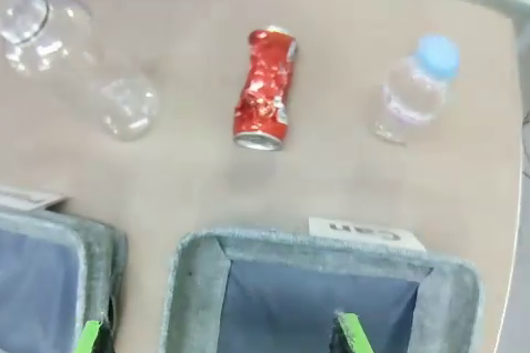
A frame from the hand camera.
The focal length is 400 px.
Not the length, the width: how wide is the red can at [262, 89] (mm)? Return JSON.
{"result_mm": 46}

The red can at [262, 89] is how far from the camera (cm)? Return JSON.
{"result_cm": 38.8}

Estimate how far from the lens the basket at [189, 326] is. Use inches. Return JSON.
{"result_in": 16.1}

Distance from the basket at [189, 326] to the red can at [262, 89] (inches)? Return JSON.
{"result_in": 10.0}

